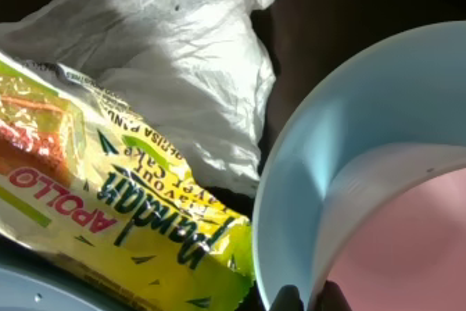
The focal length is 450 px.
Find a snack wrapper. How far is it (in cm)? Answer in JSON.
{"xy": [3, 132], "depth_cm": 13.2}
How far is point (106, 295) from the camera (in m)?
0.131
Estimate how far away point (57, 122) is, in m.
0.132
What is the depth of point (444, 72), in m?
0.128
